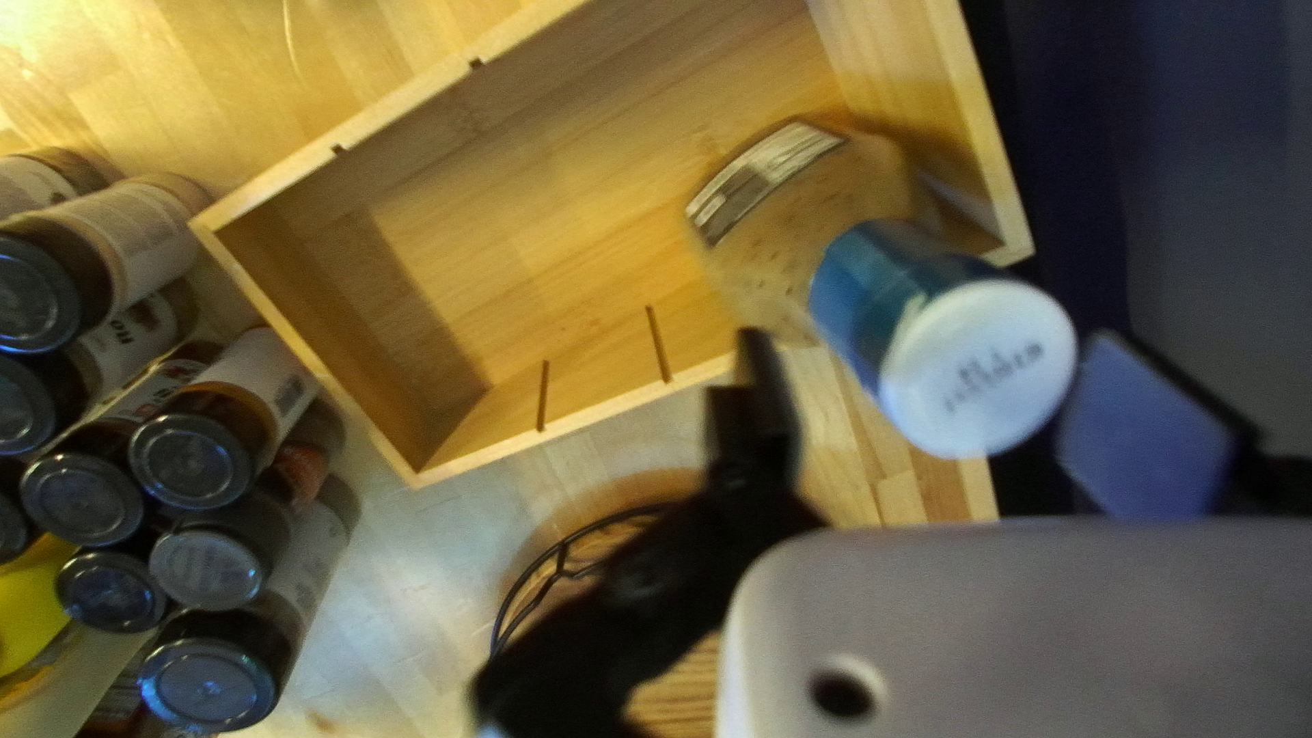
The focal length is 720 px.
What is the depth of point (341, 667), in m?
0.46
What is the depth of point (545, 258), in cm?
35.2
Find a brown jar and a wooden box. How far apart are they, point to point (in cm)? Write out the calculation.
Brown jar: at (57, 383), depth: about 26.2 cm
Wooden box: at (458, 249), depth: about 34.7 cm
Difference across the image: about 13.8 cm
Depth difference = 34.7 - 26.2 = 8.5 cm
Distance = sqrt(difference across the image^2 + depth difference^2) = sqrt(13.8^2 + 8.5^2) = 16.2 cm
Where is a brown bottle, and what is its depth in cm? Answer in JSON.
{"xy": [216, 670], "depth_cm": 29.1}
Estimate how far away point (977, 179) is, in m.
0.24
